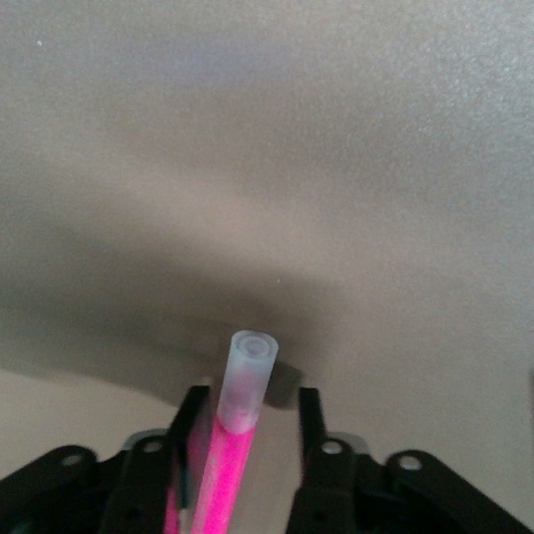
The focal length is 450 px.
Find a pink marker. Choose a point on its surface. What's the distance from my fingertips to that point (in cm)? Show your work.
Where the fingertips would meet: at (252, 431), depth ≈ 16.4 cm
Pink marker: at (252, 351), depth ≈ 14.8 cm
Forward = object depth - fingertip depth = 14.8 - 16.4 = -1.6 cm
Right of the fingertips ≈ 0.1 cm
Down from the fingertips ≈ -3.3 cm
Distance = √(forward² + right² + down²) = √((-1.6)² + 0.1² + (-3.3)²) = 3.7 cm
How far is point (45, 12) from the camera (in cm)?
10.3
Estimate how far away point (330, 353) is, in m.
0.155
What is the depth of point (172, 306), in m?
0.146
